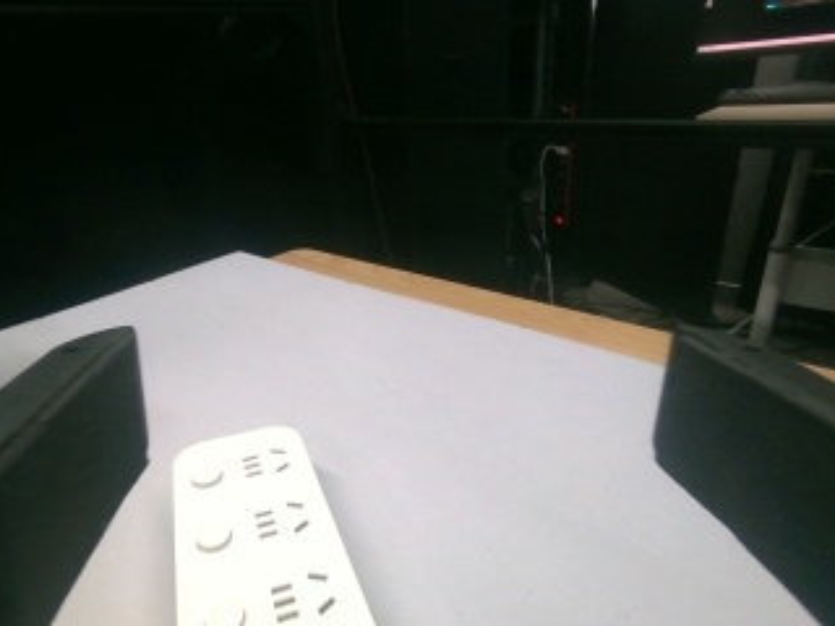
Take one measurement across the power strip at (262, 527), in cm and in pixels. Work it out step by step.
True span ≈ 7.0 cm
Edge pixels: (177, 530), (336, 526)
Span in the image = √((336 − 177)² + (530 − 526)²) = 159 px
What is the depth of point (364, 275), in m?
0.67
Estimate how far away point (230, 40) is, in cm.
112.1
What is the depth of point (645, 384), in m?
0.38
